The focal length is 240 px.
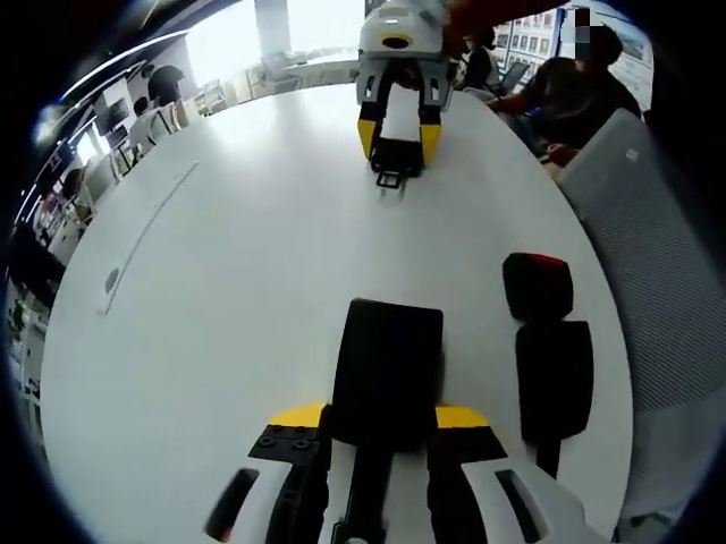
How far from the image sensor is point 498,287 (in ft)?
0.524

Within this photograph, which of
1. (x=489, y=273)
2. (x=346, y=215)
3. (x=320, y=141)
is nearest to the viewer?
(x=489, y=273)

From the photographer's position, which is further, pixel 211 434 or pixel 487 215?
pixel 487 215

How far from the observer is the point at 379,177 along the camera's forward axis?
215 millimetres

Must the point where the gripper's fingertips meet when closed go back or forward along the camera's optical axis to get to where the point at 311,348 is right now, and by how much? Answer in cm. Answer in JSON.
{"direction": "forward", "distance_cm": 2.5}

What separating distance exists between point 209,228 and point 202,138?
389mm

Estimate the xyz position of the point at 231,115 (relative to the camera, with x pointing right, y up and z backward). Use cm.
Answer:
(-38.3, 46.8, -42.8)

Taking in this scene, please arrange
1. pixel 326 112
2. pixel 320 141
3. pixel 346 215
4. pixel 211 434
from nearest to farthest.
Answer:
pixel 211 434
pixel 346 215
pixel 320 141
pixel 326 112

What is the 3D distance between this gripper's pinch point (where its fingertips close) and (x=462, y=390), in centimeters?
4.9

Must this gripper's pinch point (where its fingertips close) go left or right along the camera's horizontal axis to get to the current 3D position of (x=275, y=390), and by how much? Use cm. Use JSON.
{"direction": "left", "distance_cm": 6.4}

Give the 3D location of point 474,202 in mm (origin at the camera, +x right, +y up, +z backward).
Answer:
(95, 84, -205)

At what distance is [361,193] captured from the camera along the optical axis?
0.210 meters

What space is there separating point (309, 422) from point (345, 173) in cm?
22.6

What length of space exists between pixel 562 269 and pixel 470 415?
0.407 feet

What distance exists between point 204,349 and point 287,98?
2.047 feet

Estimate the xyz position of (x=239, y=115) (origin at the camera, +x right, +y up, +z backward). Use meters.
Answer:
(-0.339, 0.440, -0.411)

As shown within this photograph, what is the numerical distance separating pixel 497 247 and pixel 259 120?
1.607ft

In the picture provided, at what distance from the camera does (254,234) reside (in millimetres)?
188

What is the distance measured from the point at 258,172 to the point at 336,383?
260mm

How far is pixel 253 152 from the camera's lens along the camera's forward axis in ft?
0.892

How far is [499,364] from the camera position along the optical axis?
0.133 metres

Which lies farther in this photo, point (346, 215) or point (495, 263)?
point (346, 215)

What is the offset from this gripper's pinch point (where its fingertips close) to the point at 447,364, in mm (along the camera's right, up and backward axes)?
(40, 14, -19)

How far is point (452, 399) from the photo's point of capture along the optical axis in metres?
0.124

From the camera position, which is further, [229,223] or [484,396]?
[229,223]

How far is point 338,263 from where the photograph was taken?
171 mm

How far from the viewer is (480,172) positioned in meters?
0.234
